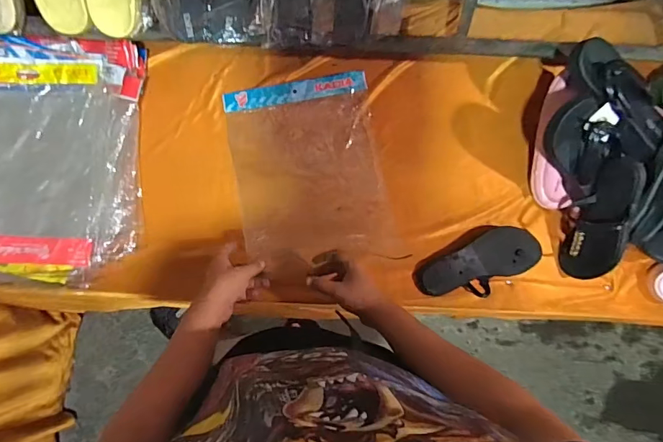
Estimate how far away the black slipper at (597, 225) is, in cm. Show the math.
Edges: (621, 155), (582, 279)
Physical size parallel to the image plane ≈ 23.2 cm
Apparent size = √((621 − 582)² + (279 − 155)²) = 130 px
Focal length ≈ 430 px
Depth = focal length × physical size / apparent size = 430 × 23.2 / 130 = 76.7 cm
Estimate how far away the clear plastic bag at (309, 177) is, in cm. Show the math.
Edges: (265, 86), (303, 284)
Physical size parallel to the image plane ≈ 39.8 cm
Apparent size = √((303 − 265)² + (284 − 86)²) = 202 px
Depth = focal length × physical size / apparent size = 430 × 39.8 / 202 = 84.7 cm
